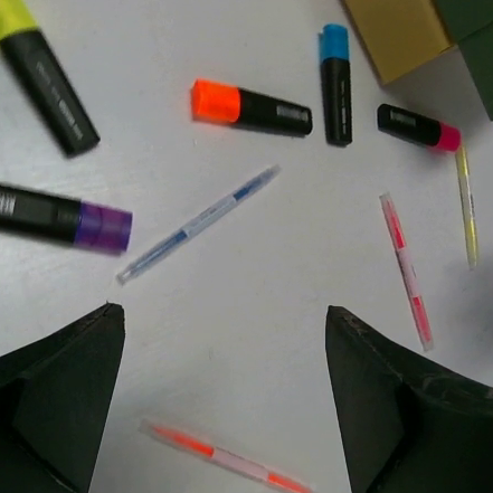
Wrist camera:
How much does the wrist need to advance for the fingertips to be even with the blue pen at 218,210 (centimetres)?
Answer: 15.0 centimetres.
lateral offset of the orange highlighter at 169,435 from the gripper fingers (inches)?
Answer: Should be 1.6 inches left.
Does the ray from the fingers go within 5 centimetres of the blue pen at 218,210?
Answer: No.
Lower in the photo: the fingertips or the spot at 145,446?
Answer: In the photo, the spot at 145,446 appears lower than the fingertips.
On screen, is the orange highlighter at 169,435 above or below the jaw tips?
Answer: In the image, the orange highlighter at 169,435 is below the jaw tips.
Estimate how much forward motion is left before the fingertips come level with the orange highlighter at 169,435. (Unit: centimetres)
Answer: Approximately 1.4 centimetres.
